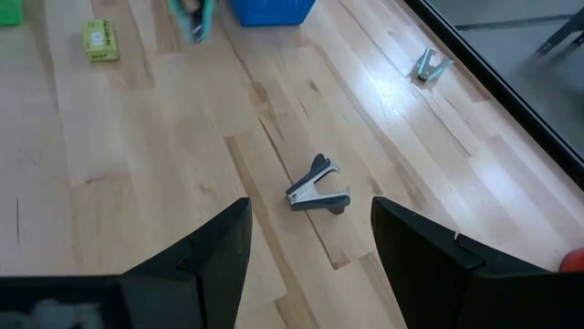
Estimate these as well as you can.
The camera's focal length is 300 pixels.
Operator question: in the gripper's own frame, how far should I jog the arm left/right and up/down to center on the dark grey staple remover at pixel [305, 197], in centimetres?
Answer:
Right: 0.2 cm and down: 6.6 cm.
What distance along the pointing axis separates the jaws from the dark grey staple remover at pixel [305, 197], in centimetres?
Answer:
Roughly 14.2 cm.
